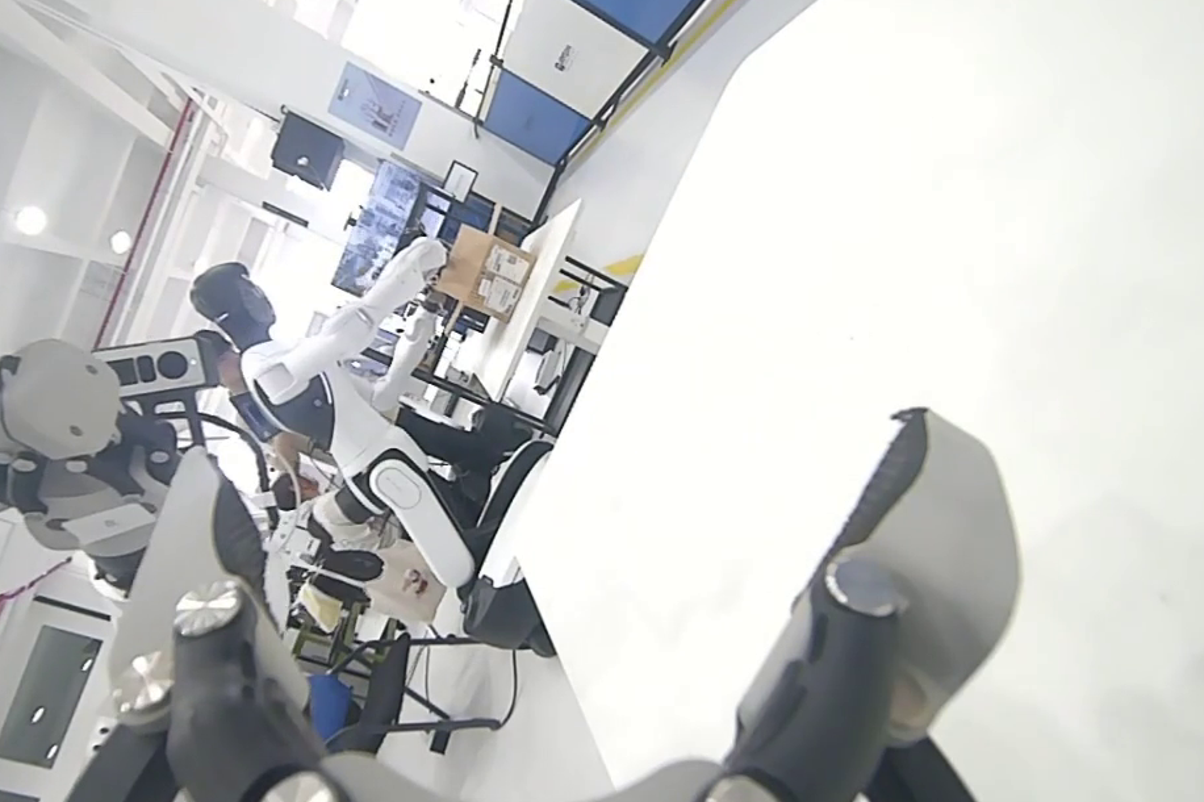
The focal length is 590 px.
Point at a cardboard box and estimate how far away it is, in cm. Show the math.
Position in the image: (488, 272)
Opposite edges: (470, 308), (500, 238)
Span in pixels = sqrt((500 - 470)**2 + (308 - 238)**2) = 76 px
True span ~ 23.4 cm
Distance from the camera = focal length * true span / span in pixels = 590 * 23.4 / 76 = 181.7 cm
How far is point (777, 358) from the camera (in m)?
0.36
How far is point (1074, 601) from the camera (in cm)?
17.3
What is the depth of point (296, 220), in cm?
516.3
